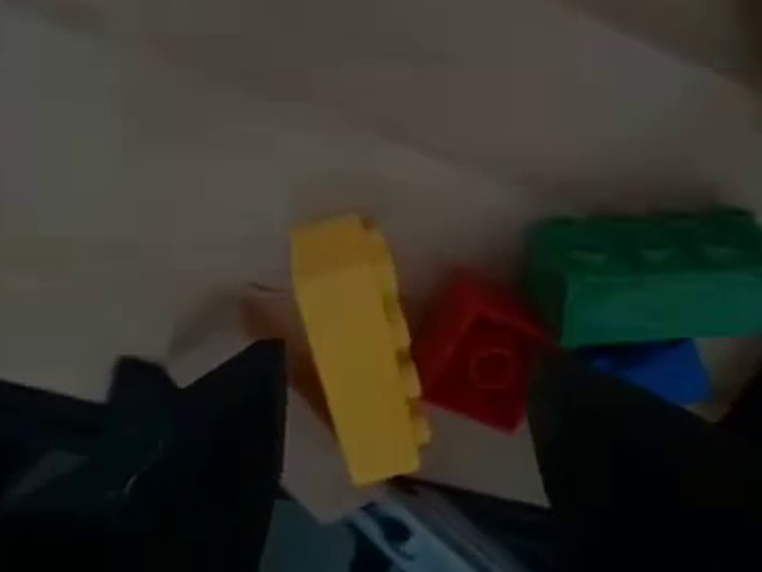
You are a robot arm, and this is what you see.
[request] Someone behind the camera is looking at the small red brick at (480, 349). Which way should they turn their head to see the yellow studded plastic brick at (362, 349), left or right?
[reply] left
[request] If this photo were printed on clear film and viewed from the back, would the small red brick at (480, 349) be on the right or left of the yellow studded plastic brick at (362, 349)?
[reply] left
[request] A stop to keep the long green brick at (670, 277) from being shoved away by the gripper should go on which side of the long green brick at (670, 277), right or left, in the camera's view?
[reply] right
